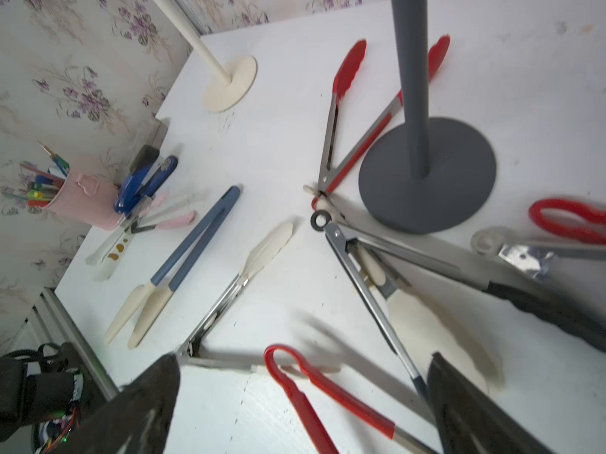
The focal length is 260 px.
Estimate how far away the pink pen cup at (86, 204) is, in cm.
49.3
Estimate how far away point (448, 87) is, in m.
0.318
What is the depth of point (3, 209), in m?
0.525
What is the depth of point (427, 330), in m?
0.204
